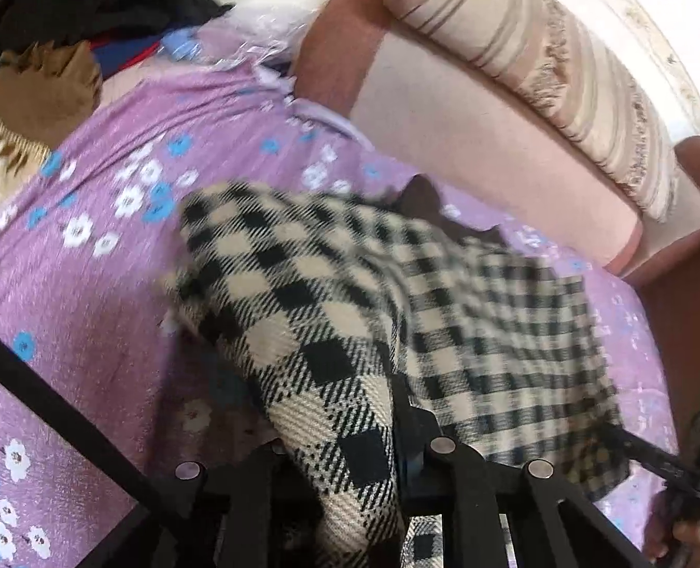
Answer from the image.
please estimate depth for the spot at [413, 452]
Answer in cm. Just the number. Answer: 7.6
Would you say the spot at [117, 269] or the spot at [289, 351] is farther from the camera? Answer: spot at [117, 269]
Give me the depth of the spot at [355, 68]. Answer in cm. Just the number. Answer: 34.8
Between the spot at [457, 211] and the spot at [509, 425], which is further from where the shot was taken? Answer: spot at [457, 211]
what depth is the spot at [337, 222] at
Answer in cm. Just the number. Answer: 20.7
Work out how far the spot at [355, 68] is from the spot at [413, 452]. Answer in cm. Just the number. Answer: 42.6
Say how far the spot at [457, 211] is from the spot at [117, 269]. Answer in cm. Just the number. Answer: 36.7
